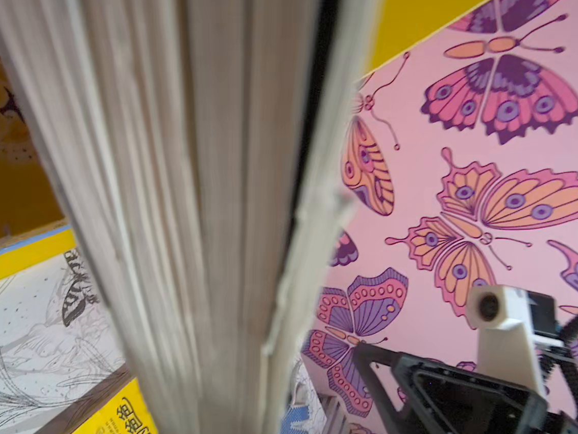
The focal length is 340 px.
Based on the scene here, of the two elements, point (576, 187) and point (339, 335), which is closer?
point (576, 187)

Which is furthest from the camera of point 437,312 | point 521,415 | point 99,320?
point 437,312

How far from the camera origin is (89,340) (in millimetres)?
303

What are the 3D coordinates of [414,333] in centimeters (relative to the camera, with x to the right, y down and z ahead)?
(20.8, 19.1, 65.4)

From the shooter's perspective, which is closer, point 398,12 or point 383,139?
point 398,12

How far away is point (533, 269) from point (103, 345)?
594 millimetres

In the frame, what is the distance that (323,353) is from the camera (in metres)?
0.72

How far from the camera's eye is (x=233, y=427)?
2.50 inches

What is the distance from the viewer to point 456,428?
0.25 m

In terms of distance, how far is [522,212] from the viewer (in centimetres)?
57.5

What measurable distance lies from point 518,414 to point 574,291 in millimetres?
408

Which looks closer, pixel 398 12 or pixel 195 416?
pixel 195 416

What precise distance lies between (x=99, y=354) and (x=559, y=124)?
24.52 inches

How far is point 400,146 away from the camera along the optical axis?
1.983 feet

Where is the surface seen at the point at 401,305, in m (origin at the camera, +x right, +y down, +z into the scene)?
(0.186, 0.146, 0.652)

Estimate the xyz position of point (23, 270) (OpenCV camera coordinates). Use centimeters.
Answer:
(-24.3, 4.5, 26.8)

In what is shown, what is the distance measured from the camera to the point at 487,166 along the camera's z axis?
0.58 metres

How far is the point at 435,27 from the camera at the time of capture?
254mm

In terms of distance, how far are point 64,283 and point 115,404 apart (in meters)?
0.12

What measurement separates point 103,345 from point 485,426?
1.046 feet

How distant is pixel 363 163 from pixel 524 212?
0.22 m

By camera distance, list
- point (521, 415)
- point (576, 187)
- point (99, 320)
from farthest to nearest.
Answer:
point (576, 187) → point (99, 320) → point (521, 415)

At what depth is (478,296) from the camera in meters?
0.32
